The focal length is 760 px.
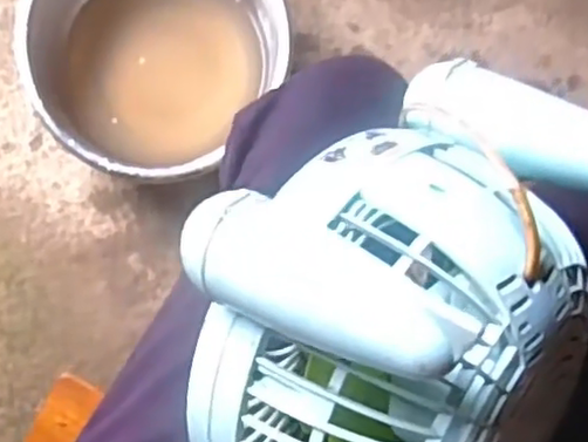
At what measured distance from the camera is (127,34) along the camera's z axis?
35.78 inches

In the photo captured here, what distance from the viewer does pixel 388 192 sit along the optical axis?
0.32m

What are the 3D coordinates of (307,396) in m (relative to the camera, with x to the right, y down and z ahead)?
(0.005, 0.071, 0.298)

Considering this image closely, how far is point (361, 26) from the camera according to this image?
98.4cm

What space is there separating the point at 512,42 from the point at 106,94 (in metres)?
0.50

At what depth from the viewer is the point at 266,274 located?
0.27 meters

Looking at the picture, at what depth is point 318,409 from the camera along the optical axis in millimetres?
295

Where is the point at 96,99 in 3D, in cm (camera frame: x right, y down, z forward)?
(-22.9, -13.7, 90.7)

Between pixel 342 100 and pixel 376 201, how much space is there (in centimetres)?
15.7

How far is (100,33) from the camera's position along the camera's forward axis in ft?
2.94

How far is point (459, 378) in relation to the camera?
290 millimetres

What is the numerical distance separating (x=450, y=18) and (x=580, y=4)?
6.49 inches

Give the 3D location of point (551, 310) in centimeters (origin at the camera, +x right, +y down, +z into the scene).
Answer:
(10.6, 3.8, 31.3)

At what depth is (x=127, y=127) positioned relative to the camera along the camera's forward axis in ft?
3.04

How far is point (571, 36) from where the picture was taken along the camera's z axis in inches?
38.99

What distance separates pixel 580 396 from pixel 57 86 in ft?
2.23
